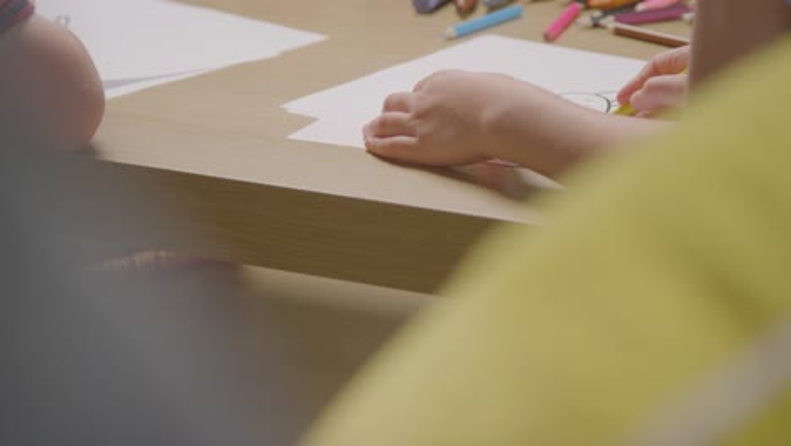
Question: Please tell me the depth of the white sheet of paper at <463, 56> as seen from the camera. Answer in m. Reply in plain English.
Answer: 1.239 m or so.

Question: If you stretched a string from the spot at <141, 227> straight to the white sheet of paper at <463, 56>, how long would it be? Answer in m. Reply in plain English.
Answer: Roughly 0.312 m in a straight line.

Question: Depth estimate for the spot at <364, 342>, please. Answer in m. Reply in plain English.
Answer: 1.338 m from the camera.

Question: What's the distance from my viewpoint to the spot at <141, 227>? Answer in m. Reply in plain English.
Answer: That's 1.055 m.

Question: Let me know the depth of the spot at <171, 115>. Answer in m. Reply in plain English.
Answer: 1.115 m or so.

